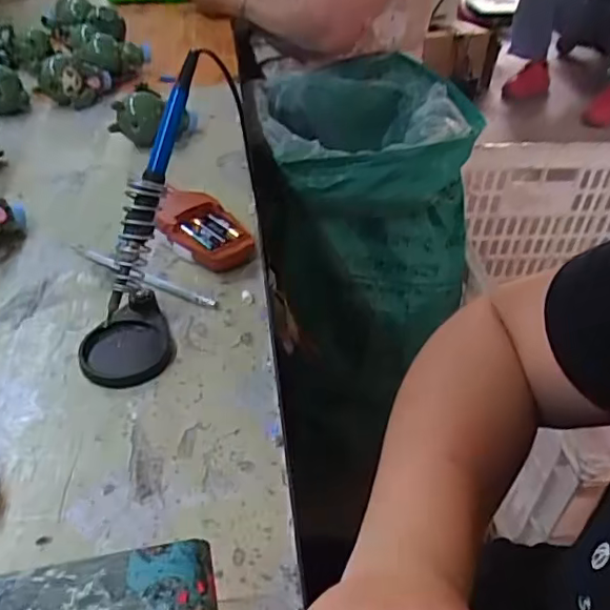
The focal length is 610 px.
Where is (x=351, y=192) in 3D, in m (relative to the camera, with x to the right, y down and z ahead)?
(0.065, -0.156, 0.854)

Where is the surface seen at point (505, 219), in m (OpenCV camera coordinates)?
(0.469, -0.200, 1.435)

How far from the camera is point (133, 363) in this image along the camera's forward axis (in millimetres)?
459

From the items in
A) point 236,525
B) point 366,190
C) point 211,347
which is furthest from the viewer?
point 366,190

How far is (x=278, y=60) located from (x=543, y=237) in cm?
78.9

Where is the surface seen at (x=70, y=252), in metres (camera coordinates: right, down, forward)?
(-0.216, -0.048, 0.567)

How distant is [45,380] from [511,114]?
245.4 cm

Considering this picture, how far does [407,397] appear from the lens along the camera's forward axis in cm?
34.4

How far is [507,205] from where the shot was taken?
4.644 feet

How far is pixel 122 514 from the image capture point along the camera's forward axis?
375mm

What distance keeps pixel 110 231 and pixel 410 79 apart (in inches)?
25.62

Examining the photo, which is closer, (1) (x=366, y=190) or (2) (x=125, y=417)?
(2) (x=125, y=417)

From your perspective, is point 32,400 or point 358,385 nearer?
point 32,400

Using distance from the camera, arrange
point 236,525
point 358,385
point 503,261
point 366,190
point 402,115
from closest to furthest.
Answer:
point 236,525 → point 366,190 → point 358,385 → point 402,115 → point 503,261

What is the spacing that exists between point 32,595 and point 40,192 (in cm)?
50.0

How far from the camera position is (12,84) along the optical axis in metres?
0.79

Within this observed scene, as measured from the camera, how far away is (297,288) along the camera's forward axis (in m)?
0.91

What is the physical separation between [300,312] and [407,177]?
0.25 meters

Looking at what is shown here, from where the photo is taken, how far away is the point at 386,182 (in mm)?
852

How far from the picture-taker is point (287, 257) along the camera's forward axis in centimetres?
89.2

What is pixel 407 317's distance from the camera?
0.96 m

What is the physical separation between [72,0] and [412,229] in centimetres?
69.0

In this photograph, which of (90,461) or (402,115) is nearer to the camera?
(90,461)
